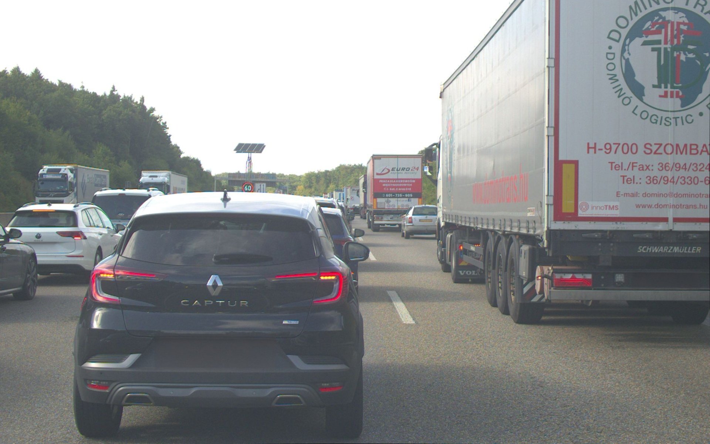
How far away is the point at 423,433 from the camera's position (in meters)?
8.28

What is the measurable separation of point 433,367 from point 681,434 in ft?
11.3

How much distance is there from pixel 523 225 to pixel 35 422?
787cm

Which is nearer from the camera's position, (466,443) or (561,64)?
(466,443)

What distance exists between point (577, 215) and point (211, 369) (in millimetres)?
6252

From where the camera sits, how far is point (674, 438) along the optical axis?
27.4 ft

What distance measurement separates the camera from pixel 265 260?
24.7ft

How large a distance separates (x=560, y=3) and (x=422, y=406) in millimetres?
5032

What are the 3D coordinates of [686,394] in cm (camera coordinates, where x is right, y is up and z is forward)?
(267, -141, 1014)

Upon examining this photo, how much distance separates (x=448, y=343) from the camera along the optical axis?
44.5 feet

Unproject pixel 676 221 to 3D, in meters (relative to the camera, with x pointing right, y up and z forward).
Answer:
(3.24, -0.03, 12.65)

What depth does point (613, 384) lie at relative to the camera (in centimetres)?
1068

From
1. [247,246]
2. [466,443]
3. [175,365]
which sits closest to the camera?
[175,365]

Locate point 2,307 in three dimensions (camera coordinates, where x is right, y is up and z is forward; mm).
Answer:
(-4902, -1243, 17708)

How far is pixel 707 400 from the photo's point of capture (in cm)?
979

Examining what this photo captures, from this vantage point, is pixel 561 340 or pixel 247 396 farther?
pixel 561 340

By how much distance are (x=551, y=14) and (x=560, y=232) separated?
219cm

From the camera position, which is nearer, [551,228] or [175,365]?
[175,365]

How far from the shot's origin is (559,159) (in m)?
12.6

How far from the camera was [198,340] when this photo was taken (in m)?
7.28

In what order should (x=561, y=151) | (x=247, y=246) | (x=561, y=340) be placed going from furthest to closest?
(x=561, y=340), (x=561, y=151), (x=247, y=246)

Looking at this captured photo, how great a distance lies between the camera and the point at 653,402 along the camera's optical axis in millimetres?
9721

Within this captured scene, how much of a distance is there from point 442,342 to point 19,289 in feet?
23.2
